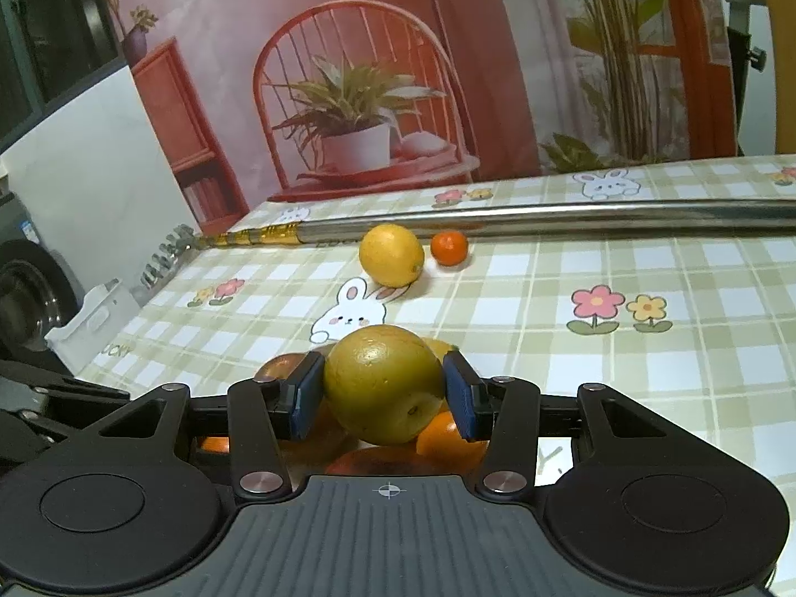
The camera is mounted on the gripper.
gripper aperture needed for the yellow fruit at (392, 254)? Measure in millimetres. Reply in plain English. Somewhere near 61 millimetres.
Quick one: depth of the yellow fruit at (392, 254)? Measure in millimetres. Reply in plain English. About 359 millimetres.
